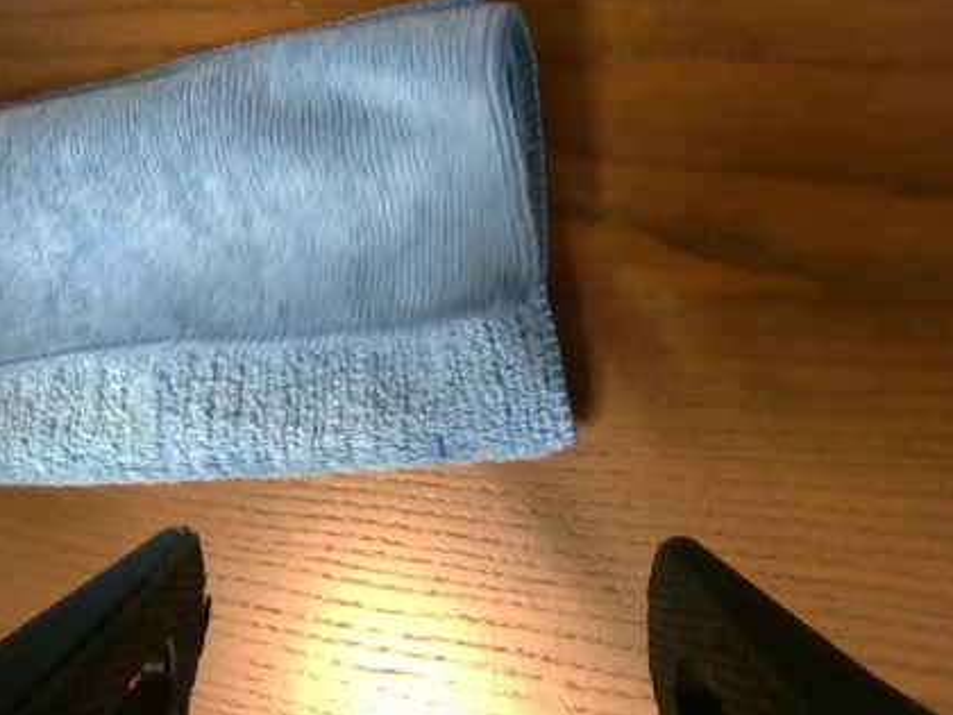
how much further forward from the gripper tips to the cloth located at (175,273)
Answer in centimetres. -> ~10.0 centimetres
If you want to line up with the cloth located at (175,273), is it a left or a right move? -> left
